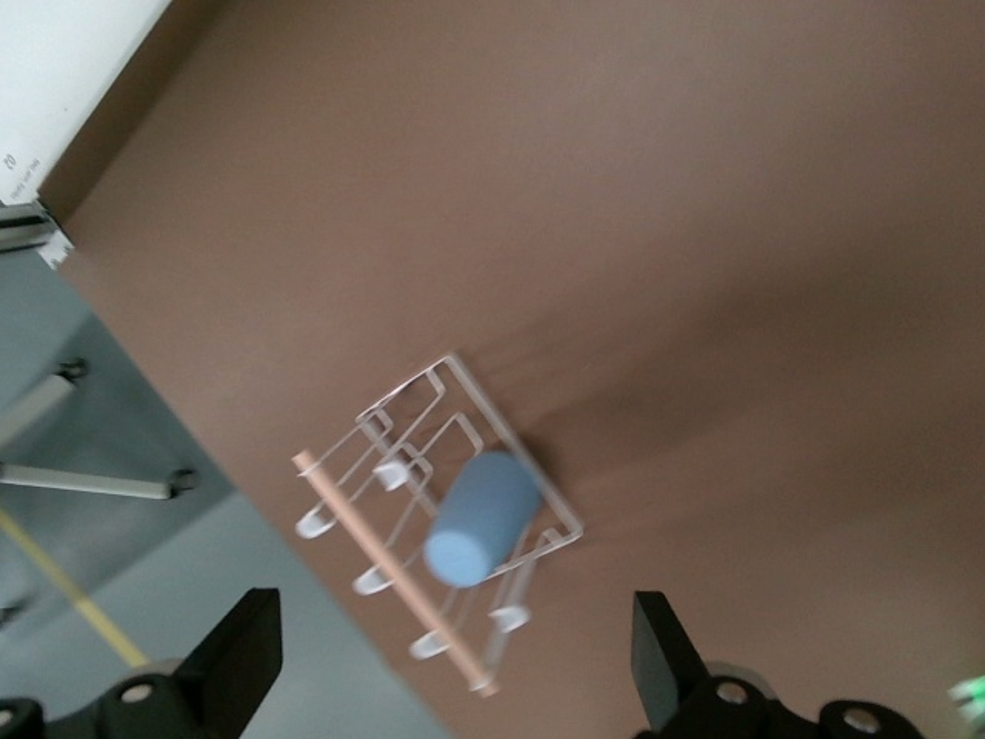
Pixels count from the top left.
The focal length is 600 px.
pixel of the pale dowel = (383, 561)
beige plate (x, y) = beige plate not visible
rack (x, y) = (460, 370)
